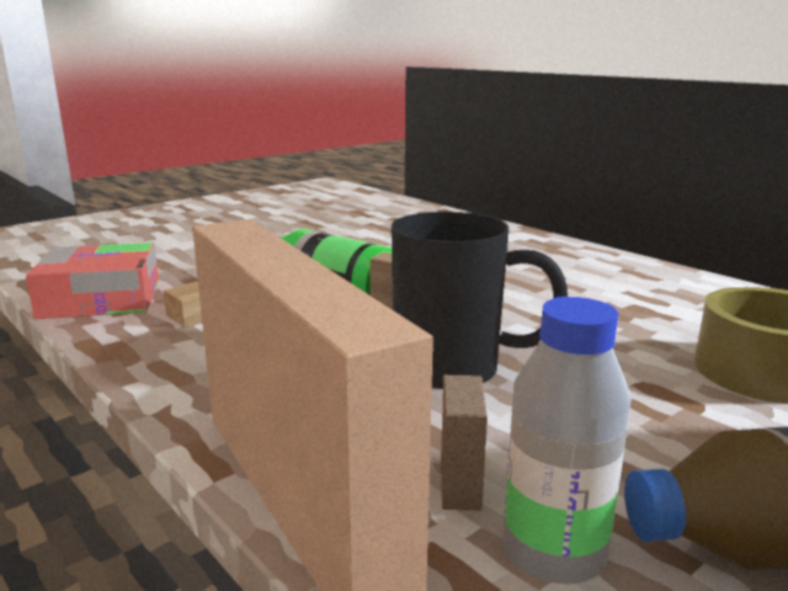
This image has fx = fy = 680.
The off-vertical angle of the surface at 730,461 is 58°.
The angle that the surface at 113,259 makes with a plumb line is 90°.
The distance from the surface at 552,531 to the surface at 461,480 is 59mm.
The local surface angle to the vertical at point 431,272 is 1°.
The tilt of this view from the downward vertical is 69°.
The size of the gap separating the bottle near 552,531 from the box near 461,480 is 15mm.
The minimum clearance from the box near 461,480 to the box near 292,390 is 41mm.
